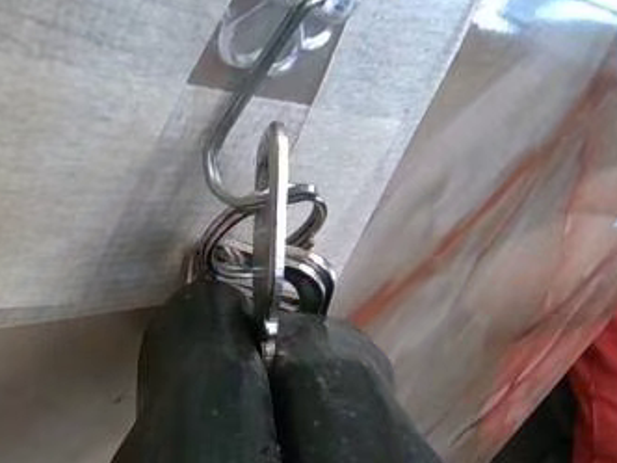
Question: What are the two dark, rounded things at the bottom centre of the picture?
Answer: Gripper fingers

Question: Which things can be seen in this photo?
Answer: Two dark gripper fingers, shiny metal rings, a bent metal hook, pale strips of material and some clear plastic.

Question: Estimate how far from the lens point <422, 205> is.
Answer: around 15.6 cm

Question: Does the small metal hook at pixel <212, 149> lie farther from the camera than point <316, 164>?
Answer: no

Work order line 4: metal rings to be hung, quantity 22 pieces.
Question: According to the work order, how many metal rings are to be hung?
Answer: 22 pieces

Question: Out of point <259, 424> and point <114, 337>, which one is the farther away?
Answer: point <114, 337>

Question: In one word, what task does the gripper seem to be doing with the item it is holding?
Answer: Hanging

